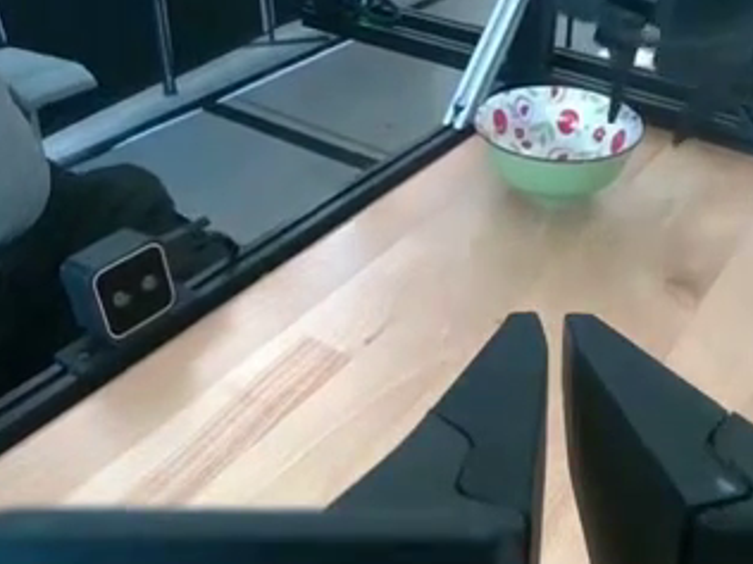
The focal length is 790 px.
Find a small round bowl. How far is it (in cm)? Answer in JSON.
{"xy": [568, 134], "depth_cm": 67.5}
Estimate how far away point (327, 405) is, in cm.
42.6
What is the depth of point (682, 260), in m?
0.572
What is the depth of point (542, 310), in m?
0.514
